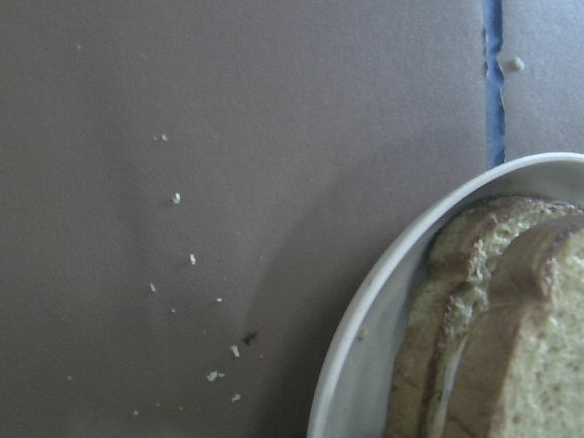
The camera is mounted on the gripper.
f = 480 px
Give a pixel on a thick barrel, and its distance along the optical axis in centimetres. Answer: no thick barrel in view
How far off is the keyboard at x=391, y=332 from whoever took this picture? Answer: keyboard not found
